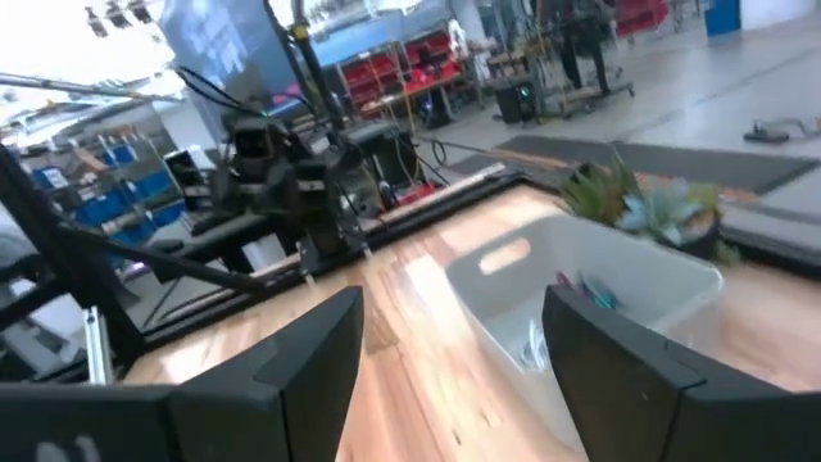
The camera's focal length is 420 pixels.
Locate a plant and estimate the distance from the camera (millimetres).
(642, 204), 355 mm
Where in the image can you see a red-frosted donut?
This image doesn't seem to have a red-frosted donut in it.
